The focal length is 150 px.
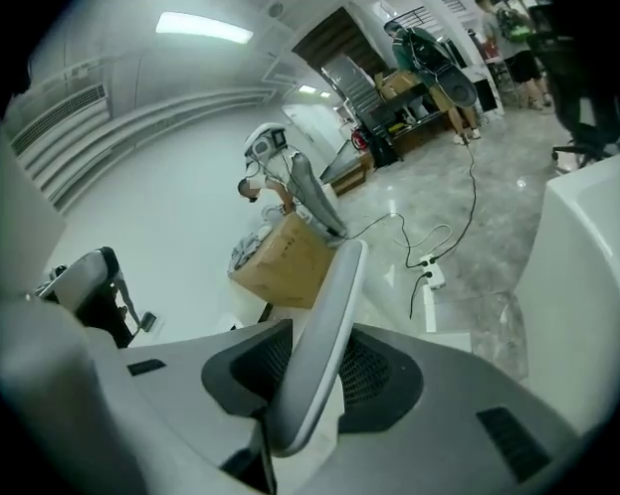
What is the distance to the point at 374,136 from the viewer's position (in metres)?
2.112

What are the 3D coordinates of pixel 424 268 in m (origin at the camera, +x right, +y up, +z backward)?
(0.697, -0.131, -0.781)

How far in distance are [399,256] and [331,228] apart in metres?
0.705

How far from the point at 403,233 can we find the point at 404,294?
0.536 metres

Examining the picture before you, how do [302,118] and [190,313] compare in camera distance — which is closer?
[190,313]

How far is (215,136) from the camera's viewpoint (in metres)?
1.721

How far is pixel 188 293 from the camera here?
117.1 centimetres

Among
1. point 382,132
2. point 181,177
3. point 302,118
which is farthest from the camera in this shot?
point 302,118

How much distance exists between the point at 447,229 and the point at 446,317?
61.4 cm

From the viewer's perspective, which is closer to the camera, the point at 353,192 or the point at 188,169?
the point at 188,169

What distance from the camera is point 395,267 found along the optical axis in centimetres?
95.6

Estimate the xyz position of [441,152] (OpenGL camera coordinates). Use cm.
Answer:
(164.1, 119.8, -132.8)

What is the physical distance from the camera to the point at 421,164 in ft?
4.868

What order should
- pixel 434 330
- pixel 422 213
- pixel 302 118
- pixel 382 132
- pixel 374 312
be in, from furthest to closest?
1. pixel 302 118
2. pixel 382 132
3. pixel 422 213
4. pixel 374 312
5. pixel 434 330

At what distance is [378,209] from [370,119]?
6.177 ft

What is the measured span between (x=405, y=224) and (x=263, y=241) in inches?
50.32

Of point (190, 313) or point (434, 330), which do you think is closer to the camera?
point (434, 330)

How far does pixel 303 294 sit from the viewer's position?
1110 mm

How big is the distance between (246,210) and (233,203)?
0.606 feet

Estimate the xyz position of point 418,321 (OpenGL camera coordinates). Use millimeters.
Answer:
(572, -393, -644)

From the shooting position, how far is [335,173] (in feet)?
9.818

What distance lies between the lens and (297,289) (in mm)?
1088

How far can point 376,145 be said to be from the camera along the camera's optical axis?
209.4 cm
